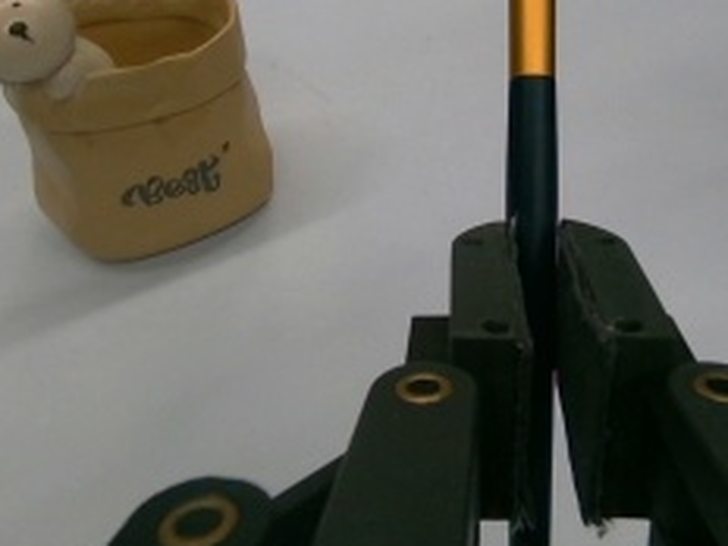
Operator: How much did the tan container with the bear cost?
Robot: The photo can't tell me what it cost.
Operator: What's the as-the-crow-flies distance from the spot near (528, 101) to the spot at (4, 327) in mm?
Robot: Roughly 219 millimetres.
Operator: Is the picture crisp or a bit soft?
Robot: A bit soft and grainy
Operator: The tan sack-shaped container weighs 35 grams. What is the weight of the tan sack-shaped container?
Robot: 35 grams
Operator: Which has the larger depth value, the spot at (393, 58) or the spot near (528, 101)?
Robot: The spot at (393, 58) is the farther one.
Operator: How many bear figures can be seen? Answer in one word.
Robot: One
